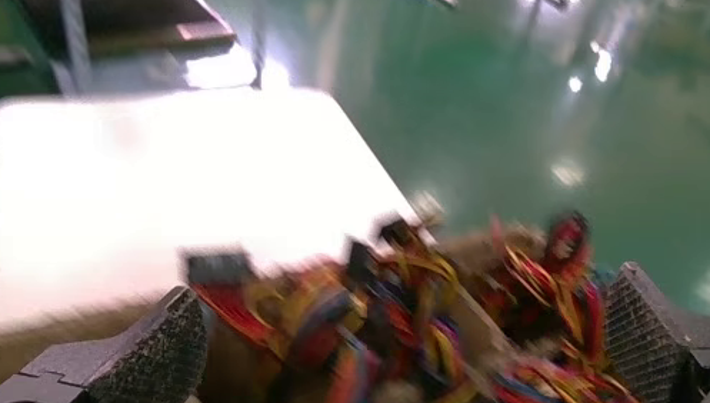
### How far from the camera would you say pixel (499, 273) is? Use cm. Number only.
46.8

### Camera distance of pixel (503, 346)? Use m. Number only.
0.417

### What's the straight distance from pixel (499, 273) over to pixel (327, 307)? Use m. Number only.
0.169

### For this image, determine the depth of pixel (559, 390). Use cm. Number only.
35.4

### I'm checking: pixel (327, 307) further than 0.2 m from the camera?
yes

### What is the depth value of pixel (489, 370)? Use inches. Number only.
15.5

